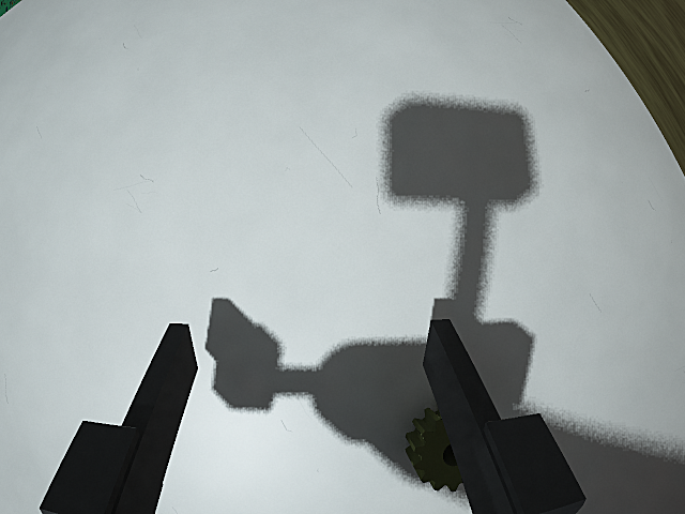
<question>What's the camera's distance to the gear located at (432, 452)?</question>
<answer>14.4 centimeters</answer>
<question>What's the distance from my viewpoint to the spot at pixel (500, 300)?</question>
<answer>17.5 centimeters</answer>
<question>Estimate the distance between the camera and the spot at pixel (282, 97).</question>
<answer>18.9 centimeters</answer>
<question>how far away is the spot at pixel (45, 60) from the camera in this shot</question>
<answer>19.4 centimeters</answer>
